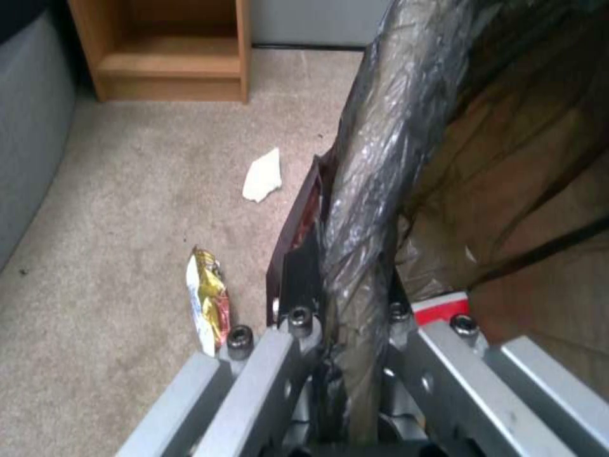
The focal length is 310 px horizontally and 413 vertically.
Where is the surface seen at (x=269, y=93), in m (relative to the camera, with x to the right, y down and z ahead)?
(-0.103, -0.312, 0.931)

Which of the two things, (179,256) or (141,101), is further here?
(141,101)

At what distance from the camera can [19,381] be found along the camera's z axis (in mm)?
425

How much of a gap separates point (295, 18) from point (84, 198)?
0.794 m

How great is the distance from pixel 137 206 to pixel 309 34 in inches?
30.54

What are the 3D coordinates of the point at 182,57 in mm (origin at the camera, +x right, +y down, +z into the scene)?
(-348, -378, 893)

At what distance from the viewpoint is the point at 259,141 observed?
2.579ft

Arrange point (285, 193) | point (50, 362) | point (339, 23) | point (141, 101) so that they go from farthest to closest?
1. point (339, 23)
2. point (141, 101)
3. point (285, 193)
4. point (50, 362)

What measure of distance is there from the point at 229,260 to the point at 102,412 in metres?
0.247

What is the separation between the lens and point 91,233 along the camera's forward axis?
58.1cm

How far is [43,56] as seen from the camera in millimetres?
641

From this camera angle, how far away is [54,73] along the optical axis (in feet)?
2.239

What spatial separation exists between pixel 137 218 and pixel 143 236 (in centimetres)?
4.6

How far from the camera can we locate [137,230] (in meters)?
0.593

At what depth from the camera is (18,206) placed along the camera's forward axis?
0.548 metres

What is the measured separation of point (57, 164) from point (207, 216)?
0.348 m

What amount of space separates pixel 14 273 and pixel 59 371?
188 millimetres

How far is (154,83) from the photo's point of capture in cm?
86.2

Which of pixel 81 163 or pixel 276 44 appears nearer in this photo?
pixel 81 163

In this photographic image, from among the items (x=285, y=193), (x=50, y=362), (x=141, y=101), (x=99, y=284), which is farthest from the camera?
(x=141, y=101)

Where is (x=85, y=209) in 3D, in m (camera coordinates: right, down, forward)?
(-0.431, -0.036, 0.616)

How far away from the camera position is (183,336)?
480 millimetres
